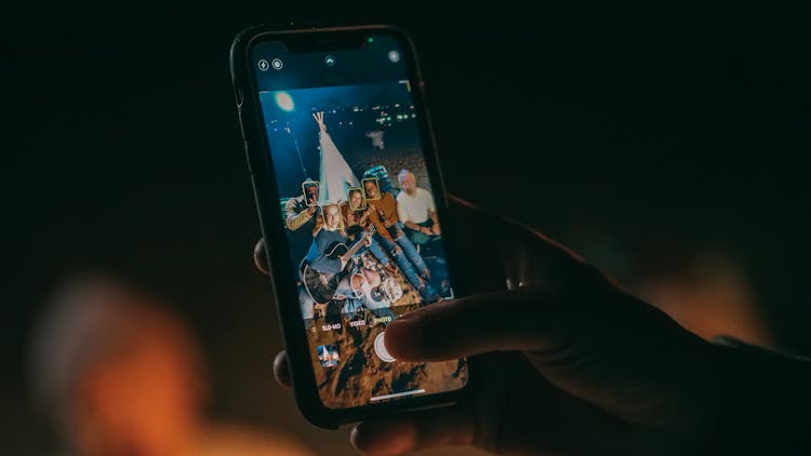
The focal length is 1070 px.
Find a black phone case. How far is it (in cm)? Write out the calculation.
Pixel: (279, 236)
Edges: (289, 28), (357, 420)
Size in pixels = √((357 − 289)² + (420 − 28)²) = 398 px
Actual size ≈ 15.0 cm
Depth = focal length × actual size ÷ size in pixels = 1070 × 15.0 ÷ 398 = 40.3 cm
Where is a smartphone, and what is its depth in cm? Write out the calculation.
Pixel: (347, 213)
Edges: (318, 28), (380, 414)
Size in pixels = √((380 − 318)² + (414 − 28)²) = 391 px
Actual size ≈ 15.2 cm
Depth = focal length × actual size ÷ size in pixels = 1070 × 15.2 ÷ 391 = 41.6 cm
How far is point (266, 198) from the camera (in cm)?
40.2
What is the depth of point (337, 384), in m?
0.397
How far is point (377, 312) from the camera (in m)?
0.410
